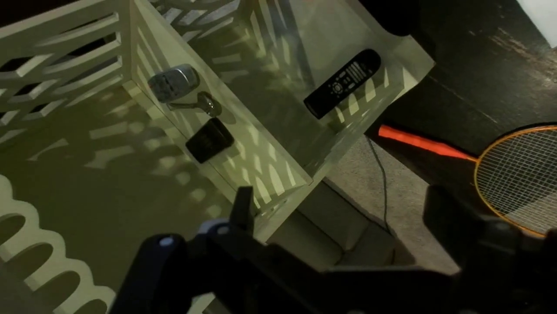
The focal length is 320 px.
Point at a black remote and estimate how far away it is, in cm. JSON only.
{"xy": [343, 83], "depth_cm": 67.5}
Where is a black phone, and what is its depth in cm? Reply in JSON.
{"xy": [209, 139], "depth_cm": 52.8}
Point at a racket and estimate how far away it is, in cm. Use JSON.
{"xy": [520, 174], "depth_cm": 66.7}
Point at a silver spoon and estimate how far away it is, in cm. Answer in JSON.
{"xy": [207, 104], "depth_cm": 48.1}
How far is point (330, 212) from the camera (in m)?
1.688
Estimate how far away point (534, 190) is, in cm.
66.7
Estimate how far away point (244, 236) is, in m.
0.113
